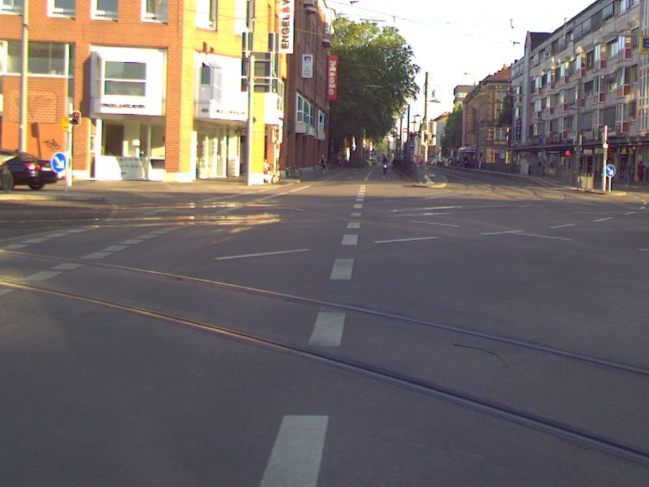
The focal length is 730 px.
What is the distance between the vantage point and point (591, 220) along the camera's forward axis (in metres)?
17.7

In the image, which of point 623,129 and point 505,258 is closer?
point 505,258

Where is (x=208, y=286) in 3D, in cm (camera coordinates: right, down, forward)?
(-122, 43, 819)

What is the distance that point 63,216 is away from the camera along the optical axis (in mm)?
15891

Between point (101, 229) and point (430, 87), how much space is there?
3288cm

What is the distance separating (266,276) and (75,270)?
223 cm

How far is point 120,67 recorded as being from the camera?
36215 mm

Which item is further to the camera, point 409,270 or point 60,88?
point 60,88

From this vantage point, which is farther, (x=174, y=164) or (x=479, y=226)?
(x=174, y=164)

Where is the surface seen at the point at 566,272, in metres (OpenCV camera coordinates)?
(3.11, 0.37, 9.07)

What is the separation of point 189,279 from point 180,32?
3031 centimetres

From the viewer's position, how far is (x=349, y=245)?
11.3 m

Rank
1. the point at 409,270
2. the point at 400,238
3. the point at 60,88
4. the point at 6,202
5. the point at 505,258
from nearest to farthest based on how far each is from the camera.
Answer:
the point at 409,270
the point at 505,258
the point at 400,238
the point at 6,202
the point at 60,88

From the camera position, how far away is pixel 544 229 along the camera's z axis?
14.9 metres

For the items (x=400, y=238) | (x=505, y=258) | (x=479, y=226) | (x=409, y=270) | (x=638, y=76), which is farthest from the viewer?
(x=638, y=76)

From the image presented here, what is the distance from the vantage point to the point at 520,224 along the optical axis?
51.6 feet

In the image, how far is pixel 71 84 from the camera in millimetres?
37086

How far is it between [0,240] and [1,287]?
4.09 metres

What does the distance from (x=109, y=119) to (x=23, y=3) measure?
9.54m

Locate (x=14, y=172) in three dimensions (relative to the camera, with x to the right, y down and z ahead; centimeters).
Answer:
(-1006, -230, 2524)

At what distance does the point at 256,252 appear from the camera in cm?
1067

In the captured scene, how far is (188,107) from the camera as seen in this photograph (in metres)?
37.2

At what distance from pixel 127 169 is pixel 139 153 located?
8.25 m
